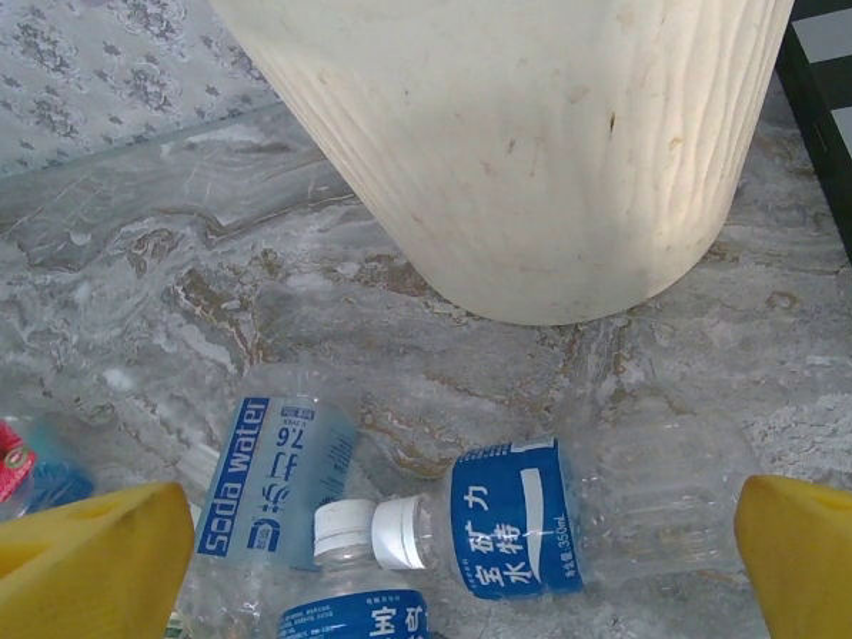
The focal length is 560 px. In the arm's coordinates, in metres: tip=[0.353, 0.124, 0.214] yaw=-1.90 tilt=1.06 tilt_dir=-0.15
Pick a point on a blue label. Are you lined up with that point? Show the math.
Blue label: pixel (521, 518)
Spot straight below the gripper: (596, 607)
Error right in the image ≈ -0.017 m
Error up in the image ≈ 0.026 m
Image right, in the arm's axes = (cos(yaw), sin(yaw)) = (cos(-1.90), sin(-1.90)) = (-0.323, -0.946)
Image up, in the arm's axes = (-sin(yaw), cos(yaw)) = (0.946, -0.323)
Move = error right × image right + error up × image up = -0.017 × (-0.323, -0.946) + 0.026 × (0.946, -0.323) = (0.030, 0.008) m
Target = tip + move = (0.353, 0.124) + (0.030, 0.008) = (0.383, 0.132) m
Length of the move = √(0.030² + 0.008²) = 0.031 m
Lined up (within 0.02 m)? 0.031 ≥ 0.02, so no
